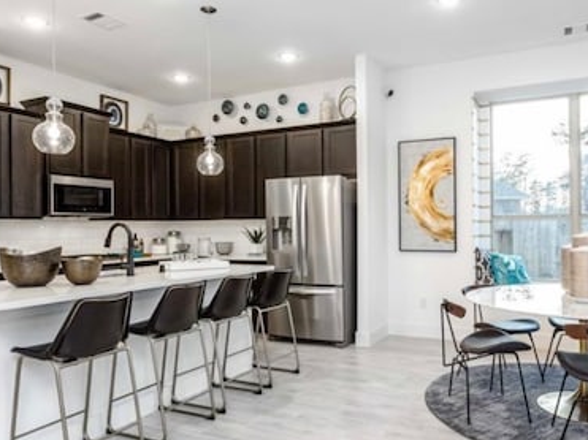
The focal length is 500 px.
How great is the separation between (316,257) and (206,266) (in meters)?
1.64

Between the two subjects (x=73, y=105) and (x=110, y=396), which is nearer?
(x=110, y=396)

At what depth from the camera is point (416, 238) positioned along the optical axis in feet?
17.8

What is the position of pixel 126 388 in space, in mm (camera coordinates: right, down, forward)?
(-1038, 1057, 3180)

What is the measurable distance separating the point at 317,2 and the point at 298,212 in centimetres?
210

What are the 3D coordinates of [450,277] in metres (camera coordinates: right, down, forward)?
(1.69, 0.62, 5.23)

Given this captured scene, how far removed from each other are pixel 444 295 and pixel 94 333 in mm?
3818

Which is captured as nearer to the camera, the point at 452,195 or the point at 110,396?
the point at 110,396

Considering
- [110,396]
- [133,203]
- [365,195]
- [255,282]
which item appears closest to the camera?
[110,396]

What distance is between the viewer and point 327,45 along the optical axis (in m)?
4.89

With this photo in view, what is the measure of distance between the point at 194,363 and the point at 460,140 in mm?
3478

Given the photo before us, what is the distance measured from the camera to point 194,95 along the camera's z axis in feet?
22.0

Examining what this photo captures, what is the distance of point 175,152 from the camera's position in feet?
22.1

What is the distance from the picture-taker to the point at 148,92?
6.59 meters

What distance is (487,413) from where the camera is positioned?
9.89 feet

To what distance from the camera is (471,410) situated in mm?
3080

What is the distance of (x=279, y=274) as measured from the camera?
4.02 metres

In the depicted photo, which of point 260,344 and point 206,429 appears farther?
point 260,344

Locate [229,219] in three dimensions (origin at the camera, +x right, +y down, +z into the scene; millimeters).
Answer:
(-803, -2, 6432)

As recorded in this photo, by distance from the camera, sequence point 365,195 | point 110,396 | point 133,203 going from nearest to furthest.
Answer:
point 110,396 → point 365,195 → point 133,203

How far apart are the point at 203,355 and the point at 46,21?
3075 mm

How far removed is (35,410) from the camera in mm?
2683

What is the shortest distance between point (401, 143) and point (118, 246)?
11.8ft
